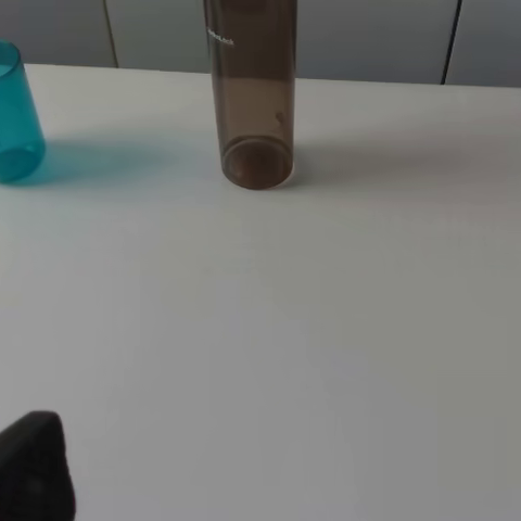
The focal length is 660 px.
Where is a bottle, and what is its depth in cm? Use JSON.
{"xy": [251, 33], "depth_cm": 44.8}
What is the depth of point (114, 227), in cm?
51.1
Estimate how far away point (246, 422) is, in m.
0.402
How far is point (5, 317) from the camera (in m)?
0.447
